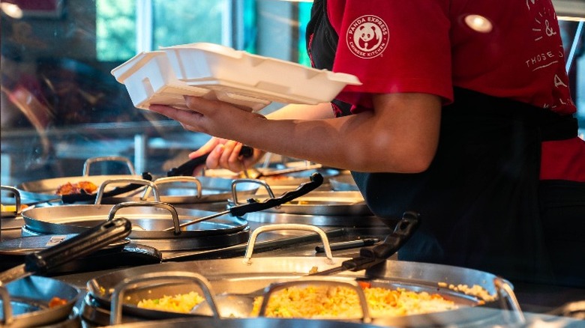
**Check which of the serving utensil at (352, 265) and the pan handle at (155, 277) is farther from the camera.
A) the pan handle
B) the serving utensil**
B

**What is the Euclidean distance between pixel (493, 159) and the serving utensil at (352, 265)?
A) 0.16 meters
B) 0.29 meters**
B

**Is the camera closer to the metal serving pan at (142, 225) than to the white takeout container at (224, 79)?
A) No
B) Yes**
A

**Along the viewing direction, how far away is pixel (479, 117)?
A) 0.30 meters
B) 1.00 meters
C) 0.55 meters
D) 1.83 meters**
D

